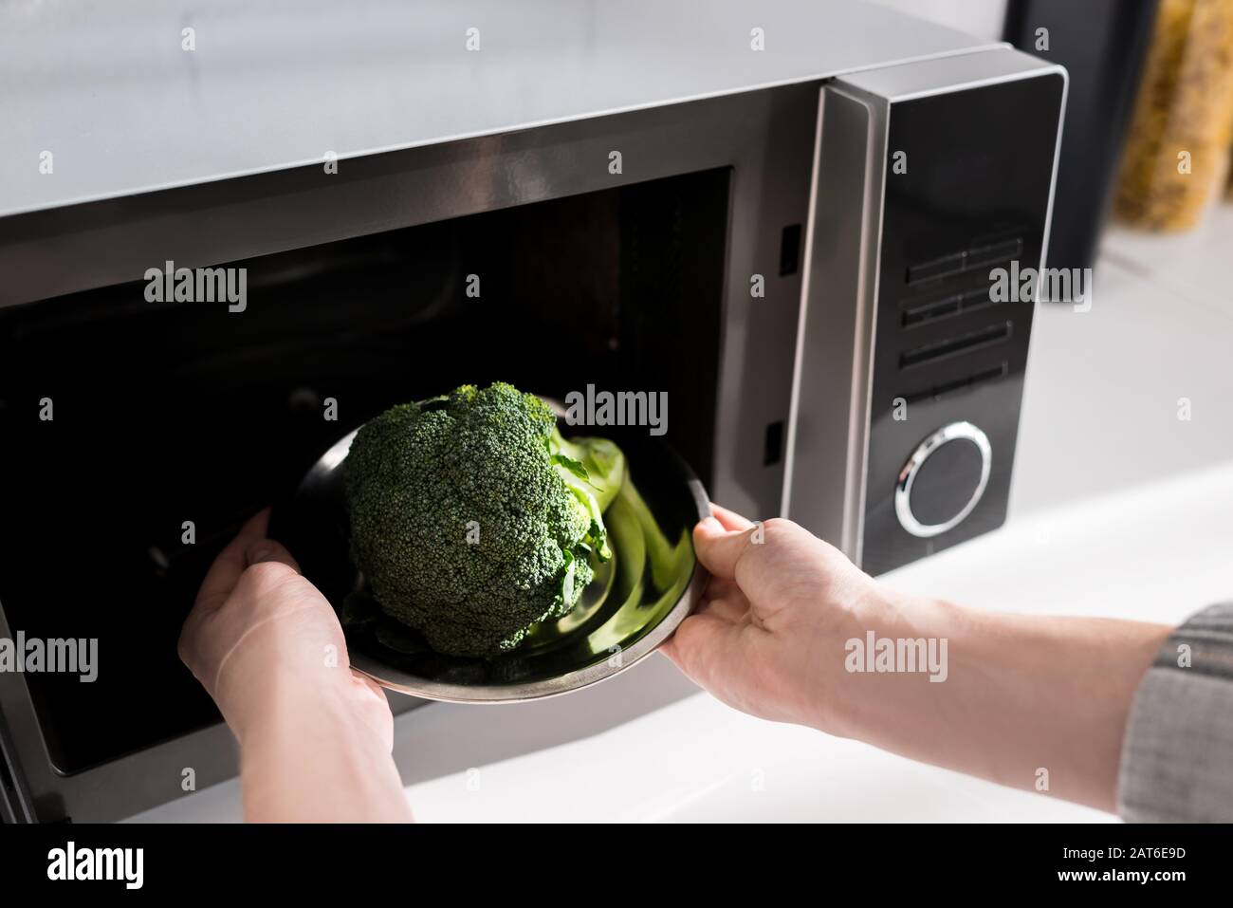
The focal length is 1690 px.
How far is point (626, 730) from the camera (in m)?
0.97
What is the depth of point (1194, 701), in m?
0.71
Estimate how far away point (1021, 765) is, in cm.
77.4
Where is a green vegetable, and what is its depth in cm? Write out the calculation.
Location: (477, 516)
Endpoints: (352, 523), (613, 498)
Span in pixels = √((613 - 352)² + (523 - 498)²) = 262 px
Physical span ≈ 13.0 cm
Distance from the camera = focal length × physical span / span in pixels = 1690 × 13.0 / 262 = 83.9 cm
